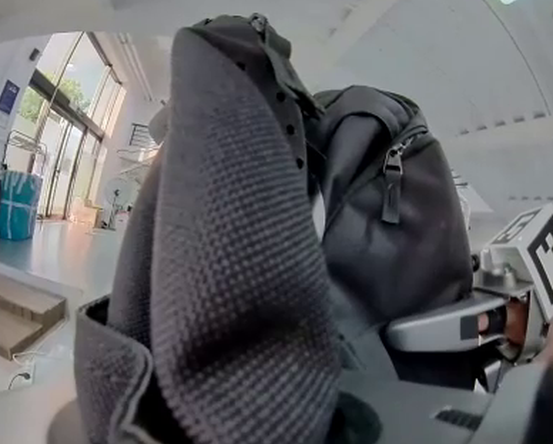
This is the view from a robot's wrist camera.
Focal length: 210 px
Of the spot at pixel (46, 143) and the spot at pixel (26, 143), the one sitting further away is the spot at pixel (46, 143).
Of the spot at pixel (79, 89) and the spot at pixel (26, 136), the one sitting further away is the spot at pixel (79, 89).
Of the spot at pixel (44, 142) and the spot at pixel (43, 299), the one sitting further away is the spot at pixel (44, 142).
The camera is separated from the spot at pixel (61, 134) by 3.19 m.
